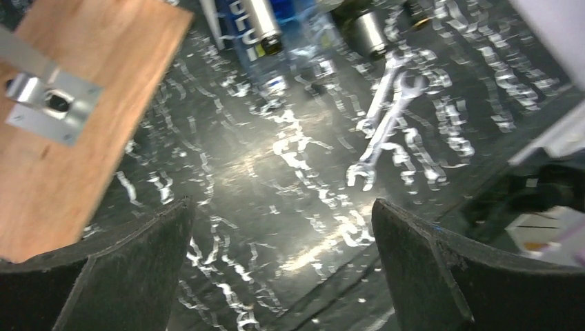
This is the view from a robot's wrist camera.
Which one is less deep in the scene, the surface at (372, 160) or the surface at (448, 296)? -> The surface at (448, 296).
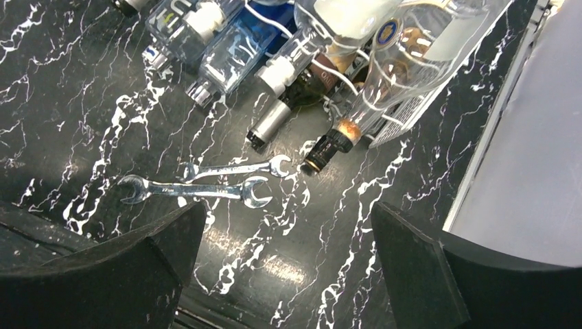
Which one is less deep in the scene, the surface at (221, 142) or the surface at (22, 301)? -> The surface at (22, 301).
